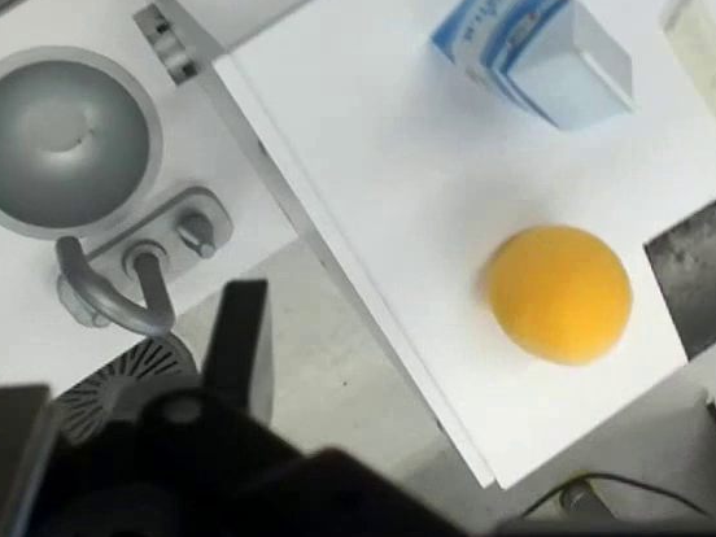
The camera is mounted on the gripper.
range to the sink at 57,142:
31 inches
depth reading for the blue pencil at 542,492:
no blue pencil in view
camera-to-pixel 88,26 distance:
29 inches
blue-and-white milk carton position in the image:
531,53
